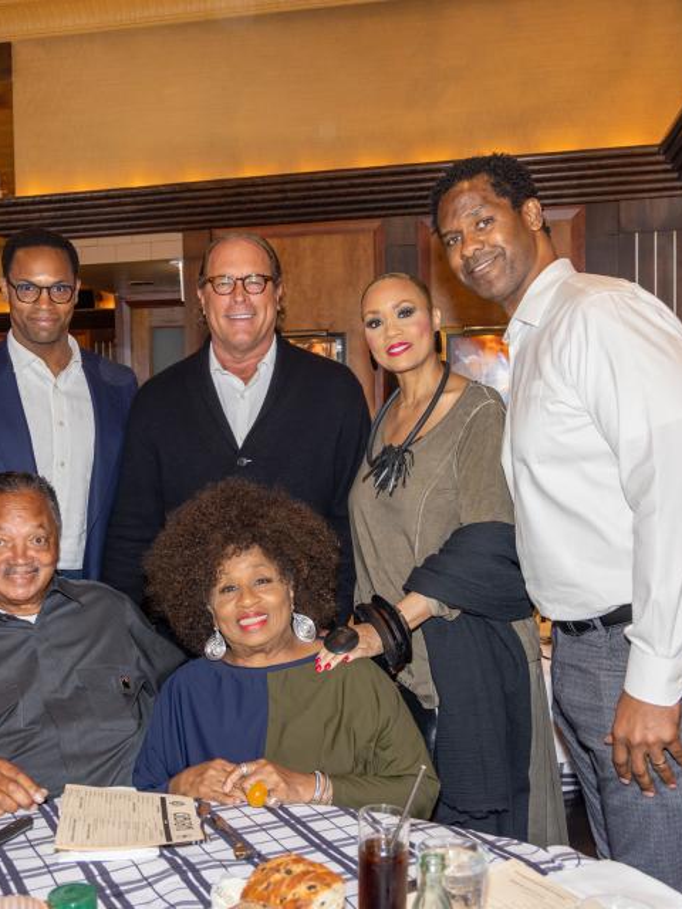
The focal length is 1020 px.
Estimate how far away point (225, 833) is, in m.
1.699
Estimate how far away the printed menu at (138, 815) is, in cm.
173.5
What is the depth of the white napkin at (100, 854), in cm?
162.8
